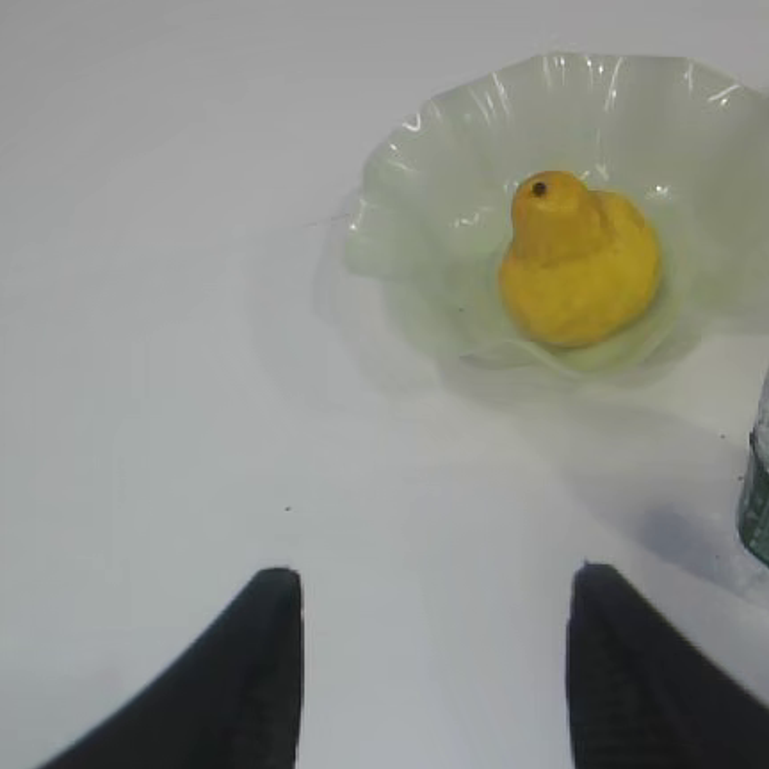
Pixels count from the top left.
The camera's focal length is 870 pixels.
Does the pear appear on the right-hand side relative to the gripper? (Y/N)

Y

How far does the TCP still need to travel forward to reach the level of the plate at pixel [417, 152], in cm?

roughly 38 cm

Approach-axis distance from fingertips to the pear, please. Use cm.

roughly 28 cm

